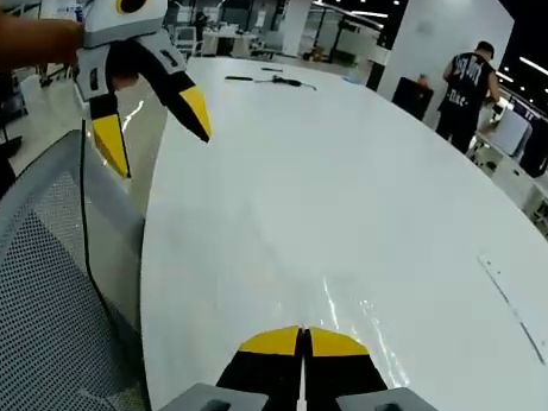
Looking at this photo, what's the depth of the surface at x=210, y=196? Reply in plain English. From the viewpoint of this photo, the surface at x=210, y=196 is 386 mm away.
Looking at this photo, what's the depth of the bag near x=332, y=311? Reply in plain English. From the viewpoint of this photo, the bag near x=332, y=311 is 271 mm away.
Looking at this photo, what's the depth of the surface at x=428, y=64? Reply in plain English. From the viewpoint of this photo, the surface at x=428, y=64 is 1961 mm away.
